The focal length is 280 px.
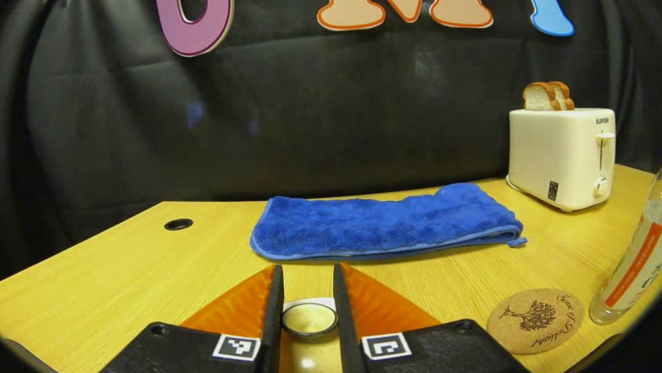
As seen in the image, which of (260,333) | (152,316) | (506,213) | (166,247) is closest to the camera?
(260,333)

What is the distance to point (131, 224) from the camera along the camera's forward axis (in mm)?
420

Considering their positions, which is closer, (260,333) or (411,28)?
(260,333)

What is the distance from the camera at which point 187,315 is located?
0.654ft

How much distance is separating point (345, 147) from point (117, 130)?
1.680ft

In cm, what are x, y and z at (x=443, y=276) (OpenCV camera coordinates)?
(11.2, 10.5, 24.1)

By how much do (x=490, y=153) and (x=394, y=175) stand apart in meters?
0.203

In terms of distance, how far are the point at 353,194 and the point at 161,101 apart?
451mm

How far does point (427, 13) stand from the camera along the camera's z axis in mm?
360

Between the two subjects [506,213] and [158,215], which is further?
[158,215]

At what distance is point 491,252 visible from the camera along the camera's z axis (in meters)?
0.262

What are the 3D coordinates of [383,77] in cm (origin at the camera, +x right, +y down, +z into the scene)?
(9.4, -20.7, 42.2)

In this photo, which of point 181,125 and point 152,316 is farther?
point 181,125

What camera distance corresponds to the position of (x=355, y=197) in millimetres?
519

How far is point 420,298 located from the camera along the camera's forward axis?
21.5cm

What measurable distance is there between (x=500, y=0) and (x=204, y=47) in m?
0.598

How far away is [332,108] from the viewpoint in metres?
0.451

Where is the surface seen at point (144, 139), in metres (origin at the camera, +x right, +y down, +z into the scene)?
(-0.409, -0.103, 0.486)

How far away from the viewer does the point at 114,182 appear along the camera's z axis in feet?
1.604

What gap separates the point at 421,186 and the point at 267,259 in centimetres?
33.6

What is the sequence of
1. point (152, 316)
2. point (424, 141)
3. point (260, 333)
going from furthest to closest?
1. point (424, 141)
2. point (152, 316)
3. point (260, 333)

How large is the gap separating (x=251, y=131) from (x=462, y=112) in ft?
1.299

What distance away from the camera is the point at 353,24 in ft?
1.223
